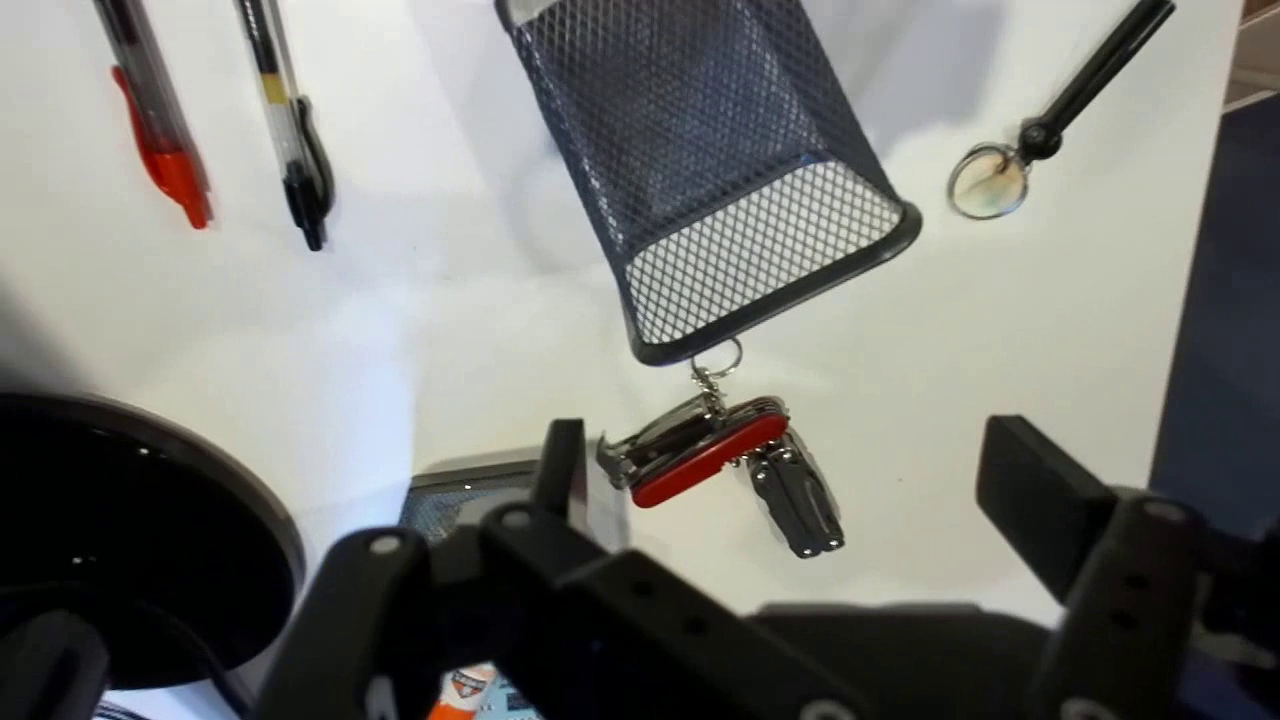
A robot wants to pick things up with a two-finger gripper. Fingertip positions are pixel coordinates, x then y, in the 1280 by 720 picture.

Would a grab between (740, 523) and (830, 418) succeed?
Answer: Yes

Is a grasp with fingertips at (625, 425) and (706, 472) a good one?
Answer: Yes

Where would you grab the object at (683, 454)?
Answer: [[727, 500], [807, 380]]

